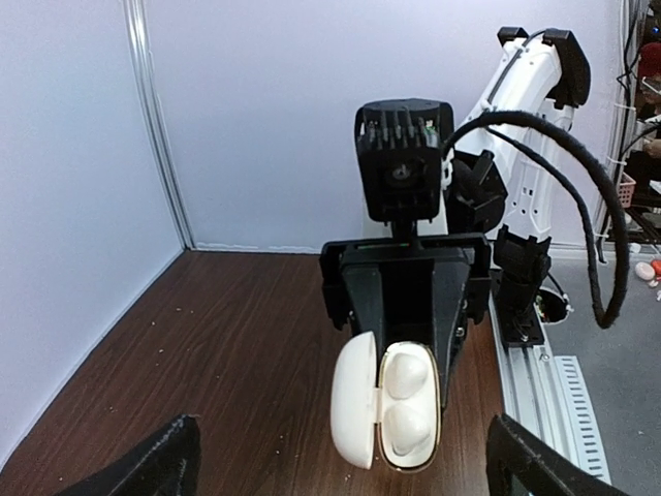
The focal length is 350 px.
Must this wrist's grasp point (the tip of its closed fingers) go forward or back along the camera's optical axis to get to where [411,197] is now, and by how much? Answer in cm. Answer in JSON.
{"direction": "forward", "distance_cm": 6.3}

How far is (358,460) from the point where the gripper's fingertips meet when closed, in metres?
0.020

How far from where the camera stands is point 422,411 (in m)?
0.116

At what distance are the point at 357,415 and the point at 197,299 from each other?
614 mm

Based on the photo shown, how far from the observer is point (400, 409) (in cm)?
11.8

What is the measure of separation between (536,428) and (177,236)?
883 mm

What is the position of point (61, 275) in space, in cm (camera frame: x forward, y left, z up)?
(50.1, 51.3, -3.1)

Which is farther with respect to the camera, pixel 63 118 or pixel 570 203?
pixel 570 203

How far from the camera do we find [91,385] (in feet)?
1.518

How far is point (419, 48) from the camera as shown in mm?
540

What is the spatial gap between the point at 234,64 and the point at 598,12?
2.388 ft

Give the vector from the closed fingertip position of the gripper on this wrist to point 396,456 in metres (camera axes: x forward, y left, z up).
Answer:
(0.018, -0.019, -0.019)

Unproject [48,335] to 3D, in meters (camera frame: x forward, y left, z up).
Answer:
(0.461, 0.521, -0.137)

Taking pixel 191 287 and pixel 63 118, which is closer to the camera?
pixel 63 118

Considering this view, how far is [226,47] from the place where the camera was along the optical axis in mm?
605

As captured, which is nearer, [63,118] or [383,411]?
[383,411]

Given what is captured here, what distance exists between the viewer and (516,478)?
74 millimetres

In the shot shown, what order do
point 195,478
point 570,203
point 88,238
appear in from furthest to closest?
point 570,203 > point 88,238 > point 195,478

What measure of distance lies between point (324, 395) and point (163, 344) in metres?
0.310

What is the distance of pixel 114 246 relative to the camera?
636mm

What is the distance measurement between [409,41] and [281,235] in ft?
1.687

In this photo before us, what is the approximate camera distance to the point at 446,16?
49.6 cm

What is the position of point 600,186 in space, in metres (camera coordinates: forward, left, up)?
(0.107, -0.101, 0.028)

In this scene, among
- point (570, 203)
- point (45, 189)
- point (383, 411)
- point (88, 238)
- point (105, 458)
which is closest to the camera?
point (383, 411)

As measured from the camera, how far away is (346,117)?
641 mm

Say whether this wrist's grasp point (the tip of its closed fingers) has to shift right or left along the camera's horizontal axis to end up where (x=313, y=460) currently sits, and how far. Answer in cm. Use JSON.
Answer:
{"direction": "left", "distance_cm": 3.2}

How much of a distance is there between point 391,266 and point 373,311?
1.24 inches
